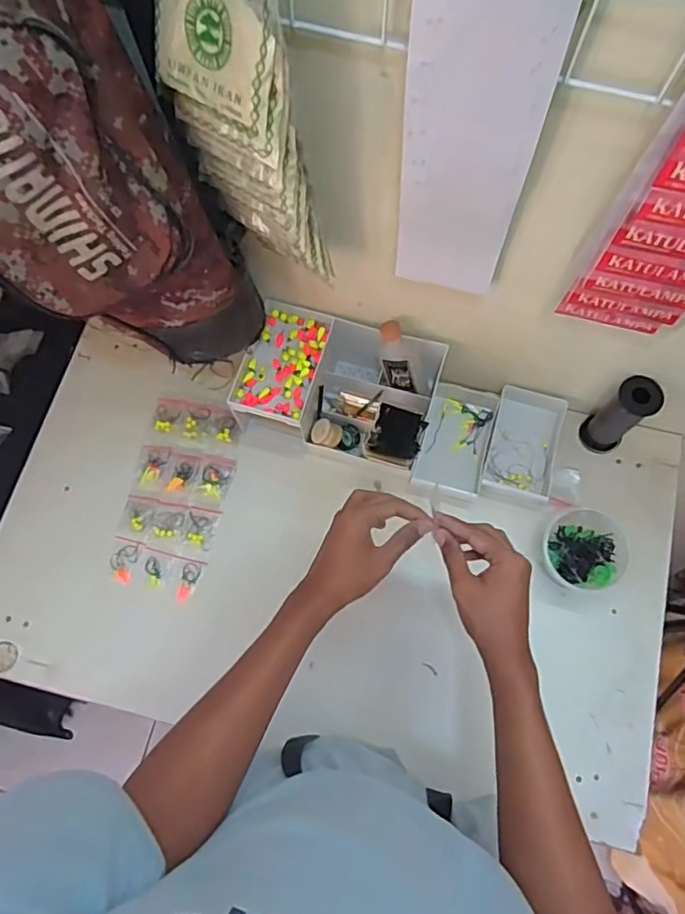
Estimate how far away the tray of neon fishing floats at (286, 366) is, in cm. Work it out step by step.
Endpoints: (298, 308), (262, 417)
Physical size ≈ 13.8 cm
Size in pixels = √((298 − 262)² + (417 − 308)²) = 115 px
Focal length ≈ 580 px
Distance = focal length × physical size ÷ size in pixels = 580 × 13.8 ÷ 115 = 69.6 cm
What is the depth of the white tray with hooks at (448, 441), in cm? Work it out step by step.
Endpoints: (459, 385), (433, 501)
Physical size ≈ 15.3 cm
Size in pixels = √((459 − 433)² + (501 − 385)²) = 119 px
Distance = focal length × physical size ÷ size in pixels = 580 × 15.3 ÷ 119 = 74.6 cm
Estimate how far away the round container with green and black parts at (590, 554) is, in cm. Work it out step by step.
Endpoints: (542, 550), (627, 550)
Physical size ≈ 10.1 cm
Size in pixels = 627 − 542 = 85 px
Distance = focal length × physical size ÷ size in pixels = 580 × 10.1 ÷ 85 = 68.9 cm
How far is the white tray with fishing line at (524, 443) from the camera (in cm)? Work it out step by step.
Endpoints: (538, 393), (512, 494)
Physical size ≈ 13.3 cm
Size in pixels = √((538 − 512)² + (494 − 393)²) = 104 px
Distance = focal length × physical size ÷ size in pixels = 580 × 13.3 ÷ 104 = 74.2 cm
